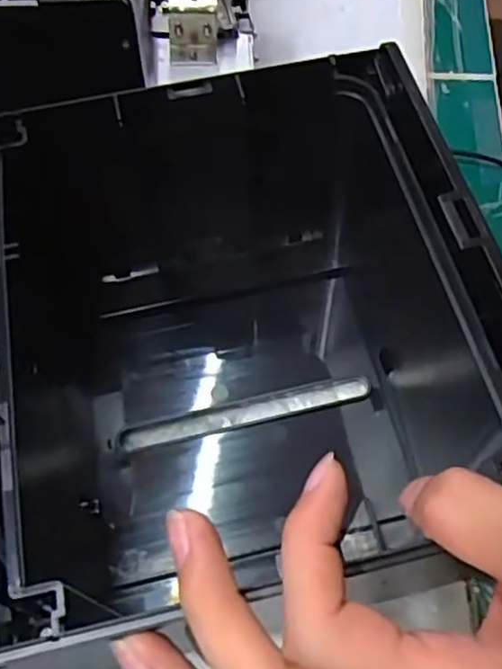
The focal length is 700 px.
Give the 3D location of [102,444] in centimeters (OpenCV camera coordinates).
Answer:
(-7.1, 5.2, 34.2)

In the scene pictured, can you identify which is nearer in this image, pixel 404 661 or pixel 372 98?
pixel 404 661

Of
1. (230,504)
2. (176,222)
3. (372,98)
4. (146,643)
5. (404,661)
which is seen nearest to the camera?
(404,661)

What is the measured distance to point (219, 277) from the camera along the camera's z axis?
0.38 meters

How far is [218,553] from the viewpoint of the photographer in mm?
183

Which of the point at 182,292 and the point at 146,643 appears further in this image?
the point at 182,292

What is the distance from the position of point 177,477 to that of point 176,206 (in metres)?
0.14

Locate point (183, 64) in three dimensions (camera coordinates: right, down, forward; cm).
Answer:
(-3.6, -14.4, 36.2)

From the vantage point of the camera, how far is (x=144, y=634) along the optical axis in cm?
19.1

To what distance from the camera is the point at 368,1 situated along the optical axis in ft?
1.59

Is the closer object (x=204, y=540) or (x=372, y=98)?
(x=204, y=540)

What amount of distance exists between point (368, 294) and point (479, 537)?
20.9cm

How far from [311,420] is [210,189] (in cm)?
13.3

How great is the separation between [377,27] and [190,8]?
0.599ft

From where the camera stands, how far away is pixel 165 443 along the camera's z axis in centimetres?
34.3

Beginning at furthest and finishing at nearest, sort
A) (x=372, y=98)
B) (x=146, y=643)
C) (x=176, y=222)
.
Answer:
(x=176, y=222), (x=372, y=98), (x=146, y=643)

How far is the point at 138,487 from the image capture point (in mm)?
333

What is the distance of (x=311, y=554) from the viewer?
0.18 meters

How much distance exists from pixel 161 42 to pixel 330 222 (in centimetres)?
13.4

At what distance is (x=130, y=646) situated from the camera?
0.19 meters

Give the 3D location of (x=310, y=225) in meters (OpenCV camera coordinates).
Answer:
(0.033, -0.060, 0.377)

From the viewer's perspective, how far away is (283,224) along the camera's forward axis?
1.236 feet

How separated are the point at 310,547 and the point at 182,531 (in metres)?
0.03
